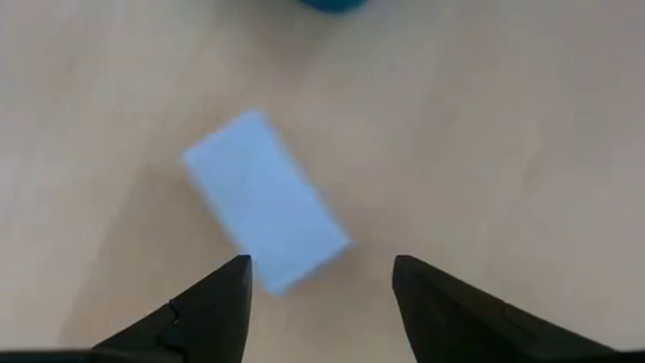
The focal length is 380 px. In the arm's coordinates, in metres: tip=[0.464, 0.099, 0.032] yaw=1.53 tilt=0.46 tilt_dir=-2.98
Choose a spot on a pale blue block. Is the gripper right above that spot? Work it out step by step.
Pale blue block: at (280, 226)
Spot straight below the gripper: (330, 263)
Gap right in the image ~ -0.019 m
Gap up in the image ~ 0.014 m
Image right, in the arm's axes = (cos(yaw), sin(yaw)) = (cos(1.53), sin(1.53)) = (0.041, 0.999)
Image up, in the arm's axes = (-sin(yaw), cos(yaw)) = (-0.999, 0.041)
Move = gap right * image right + gap up * image up = -0.019 * (0.041, 0.999) + 0.014 * (-0.999, 0.041) = (-0.015, -0.018) m
Target = tip + move = (0.464, 0.099) + (-0.015, -0.018) = (0.449, 0.081) m
Distance to move = sqrt((-0.015)**2 + (-0.018)**2) = 0.023 m
Lined up (within 0.02 m)? 0.023 >= 0.02, so no
